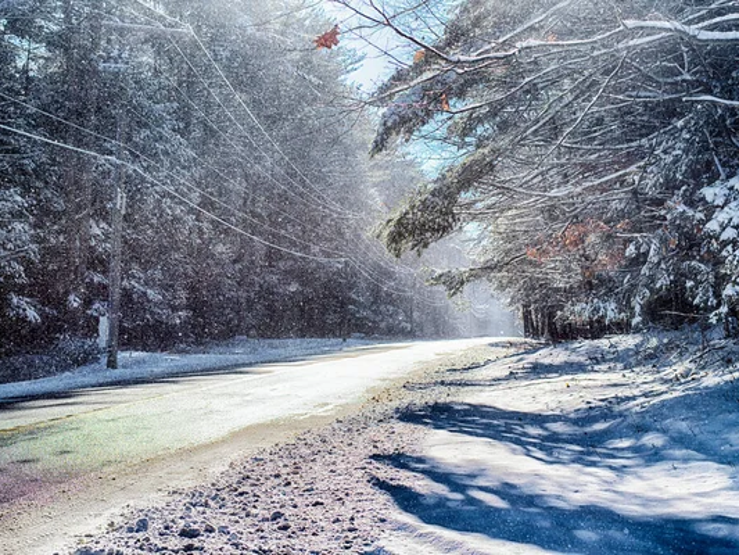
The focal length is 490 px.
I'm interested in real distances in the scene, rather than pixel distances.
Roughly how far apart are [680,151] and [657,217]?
2.39 metres

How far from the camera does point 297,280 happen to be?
120 ft

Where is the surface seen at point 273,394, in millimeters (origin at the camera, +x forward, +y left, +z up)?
(8689, 1697, -2078)

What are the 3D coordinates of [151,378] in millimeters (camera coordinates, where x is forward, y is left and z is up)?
(12548, 5562, -2569)

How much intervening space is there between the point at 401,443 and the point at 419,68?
4.87 meters

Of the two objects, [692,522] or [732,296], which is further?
[732,296]

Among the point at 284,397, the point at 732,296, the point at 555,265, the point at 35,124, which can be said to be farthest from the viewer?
the point at 35,124

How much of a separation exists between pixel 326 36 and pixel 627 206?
19.1 ft

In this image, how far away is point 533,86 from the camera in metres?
6.86

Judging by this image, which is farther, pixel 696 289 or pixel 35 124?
pixel 35 124

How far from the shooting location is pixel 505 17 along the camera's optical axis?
7.54 m

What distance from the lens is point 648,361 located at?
970 centimetres

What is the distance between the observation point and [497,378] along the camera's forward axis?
1060cm

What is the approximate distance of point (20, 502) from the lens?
11.6 feet

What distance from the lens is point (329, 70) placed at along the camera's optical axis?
32.1 metres

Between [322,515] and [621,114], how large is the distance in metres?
7.21

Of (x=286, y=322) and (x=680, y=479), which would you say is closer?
(x=680, y=479)

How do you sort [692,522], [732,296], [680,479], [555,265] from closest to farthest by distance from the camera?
[692,522] < [680,479] < [732,296] < [555,265]

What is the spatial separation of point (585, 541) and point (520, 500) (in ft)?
2.08

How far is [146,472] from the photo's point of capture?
421 cm

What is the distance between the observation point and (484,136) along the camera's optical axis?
9042mm

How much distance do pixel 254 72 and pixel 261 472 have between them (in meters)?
32.1

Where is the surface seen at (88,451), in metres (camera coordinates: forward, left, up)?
(4.92, 2.82, -1.74)
